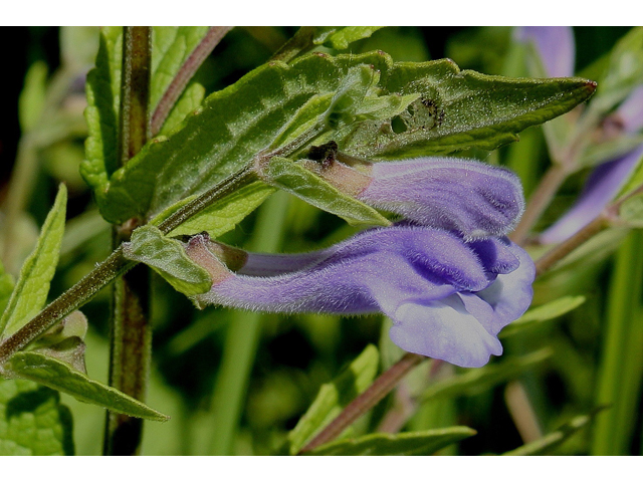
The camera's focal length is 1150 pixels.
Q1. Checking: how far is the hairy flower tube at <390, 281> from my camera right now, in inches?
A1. 1 inch

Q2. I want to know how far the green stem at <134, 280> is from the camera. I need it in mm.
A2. 30 millimeters

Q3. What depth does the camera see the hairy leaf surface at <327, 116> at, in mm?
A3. 25 millimeters

